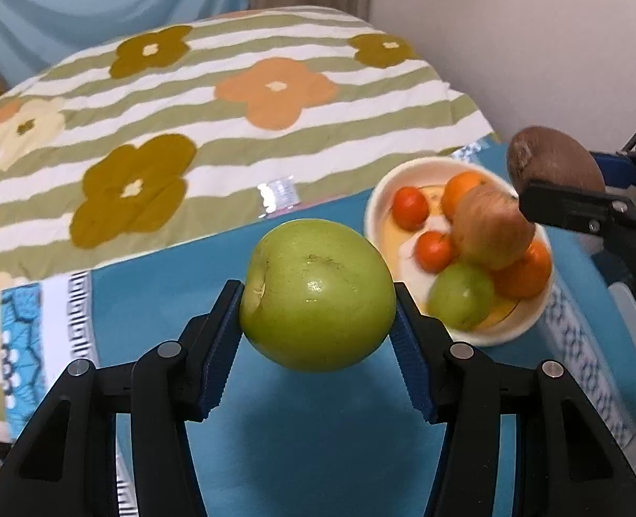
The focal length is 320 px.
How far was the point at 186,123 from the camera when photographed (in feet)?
1.96

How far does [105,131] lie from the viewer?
58.4 centimetres

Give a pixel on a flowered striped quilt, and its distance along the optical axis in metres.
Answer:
(214, 115), 0.617 metres

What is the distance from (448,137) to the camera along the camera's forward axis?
2.099 feet

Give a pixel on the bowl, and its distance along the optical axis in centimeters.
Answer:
[379, 194], 28.4 centimeters

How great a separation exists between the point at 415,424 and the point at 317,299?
199mm

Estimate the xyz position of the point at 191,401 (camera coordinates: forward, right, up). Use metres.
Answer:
(0.067, -0.029, -0.035)

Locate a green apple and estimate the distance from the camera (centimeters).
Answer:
(318, 294), 8.8 centimeters

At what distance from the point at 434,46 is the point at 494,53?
0.878 ft

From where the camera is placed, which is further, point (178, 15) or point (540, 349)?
point (178, 15)

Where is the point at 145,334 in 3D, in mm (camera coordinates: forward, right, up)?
(239, -142, -69)

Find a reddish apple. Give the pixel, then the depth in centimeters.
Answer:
(490,231), 21.3 centimeters

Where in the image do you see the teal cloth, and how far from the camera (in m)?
(319,452), 0.212 m

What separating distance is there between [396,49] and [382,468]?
993 millimetres

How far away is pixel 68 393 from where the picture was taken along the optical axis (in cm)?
5.5

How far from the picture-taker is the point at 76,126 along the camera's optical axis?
0.58 meters

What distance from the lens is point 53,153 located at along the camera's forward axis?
538mm

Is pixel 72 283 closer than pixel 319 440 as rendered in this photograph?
No

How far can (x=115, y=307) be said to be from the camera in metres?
0.24

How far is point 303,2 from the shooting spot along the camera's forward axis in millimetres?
1035

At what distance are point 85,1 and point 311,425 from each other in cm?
148.7

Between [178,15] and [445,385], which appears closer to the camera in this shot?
[445,385]
